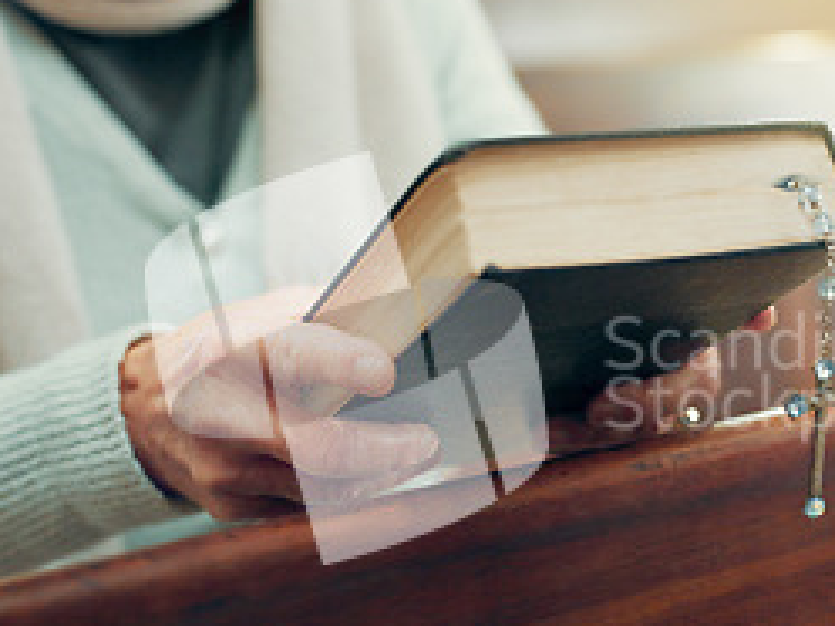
pixel [146, 624] vs pixel [644, 567] nearer camera	pixel [146, 624]
Euclidean the silver crucifix pendant located at [819, 415]–the chain of beads located at [826, 338] (cm)	3
d(pixel [735, 200], pixel [409, 233]) (cm)	9
lens-to-chain of beads distance (cm)	44
the silver crucifix pendant camera distance (cm)	45
dist pixel [644, 567] to pixel [146, 624] (cm)	16
